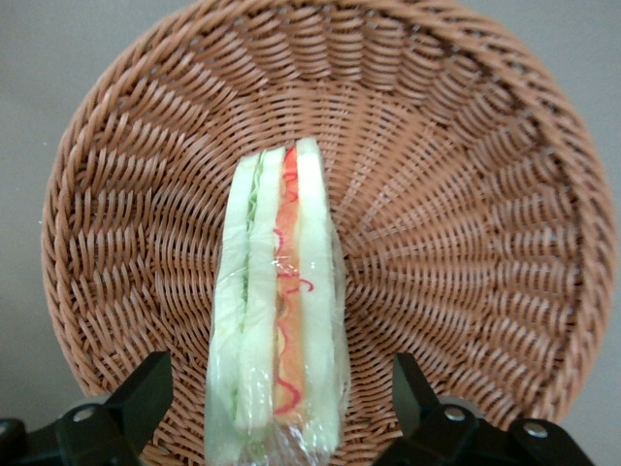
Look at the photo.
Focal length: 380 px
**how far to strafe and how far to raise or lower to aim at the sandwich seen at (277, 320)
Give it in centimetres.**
Left 0.2 cm, up 2.4 cm

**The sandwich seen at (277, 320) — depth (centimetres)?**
14.4 cm

